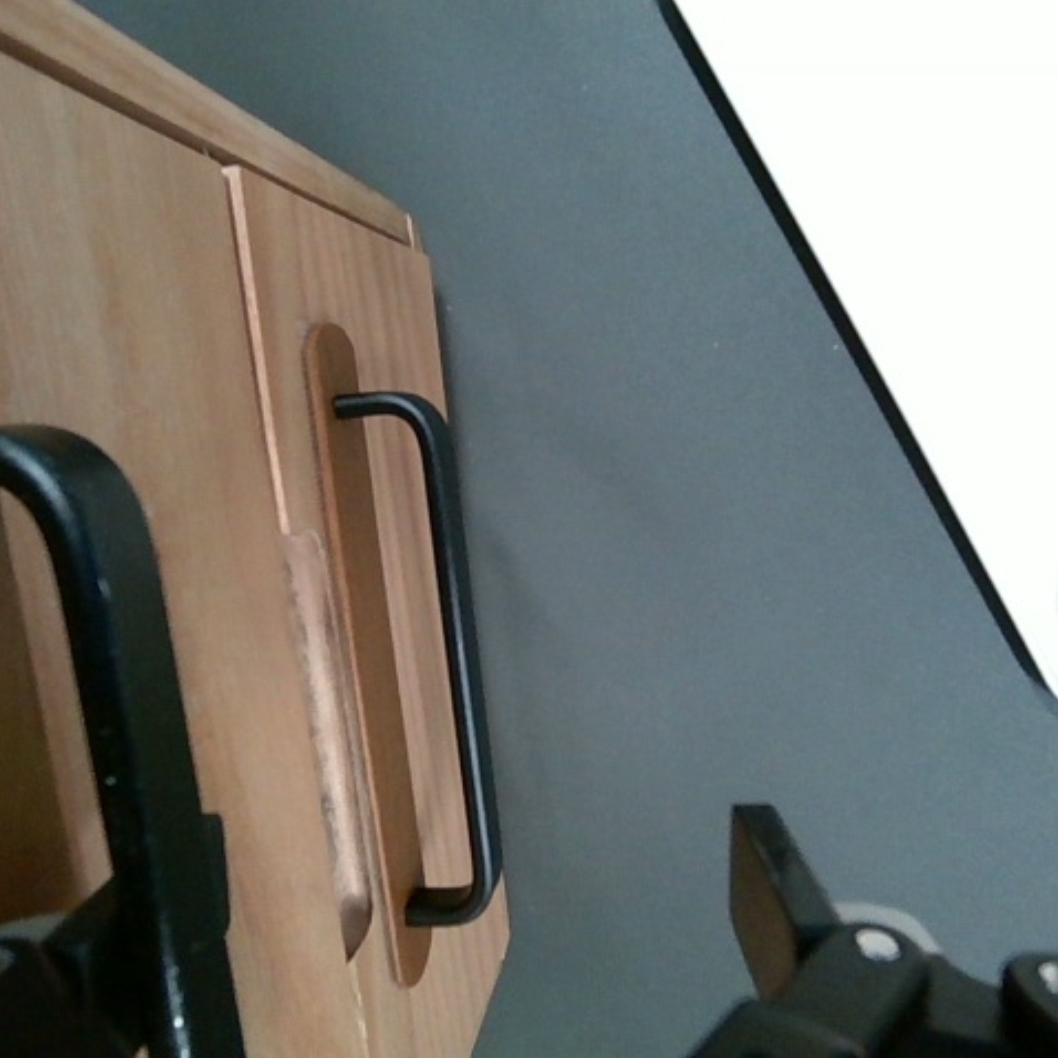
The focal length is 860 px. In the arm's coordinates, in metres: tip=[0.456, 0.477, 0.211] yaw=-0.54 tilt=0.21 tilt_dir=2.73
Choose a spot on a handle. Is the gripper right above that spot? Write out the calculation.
Handle: pixel (461, 904)
Going straight down, the gripper lands at: (610, 566)
Gap right in the picture: about -0.033 m
Gap up in the picture: about -0.083 m
Picture right, in the arm's axes = (cos(yaw), sin(yaw)) = (cos(-0.54), sin(-0.54)) = (0.858, -0.514)
Picture up, in the arm's axes = (-sin(yaw), cos(yaw)) = (0.514, 0.858)
Move = gap right * picture right + gap up * picture up = -0.033 * (0.858, -0.514) + (-0.083) * (0.514, 0.858) = (-0.071, -0.054) m
New position = tip + move = (0.456, 0.477) + (-0.071, -0.054) = (0.385, 0.423) m
Distance to move = sqrt((-0.071)^2 + (-0.054)^2) = 0.089 m
Lined up (within 0.02 m)? 0.089 >= 0.02, so no
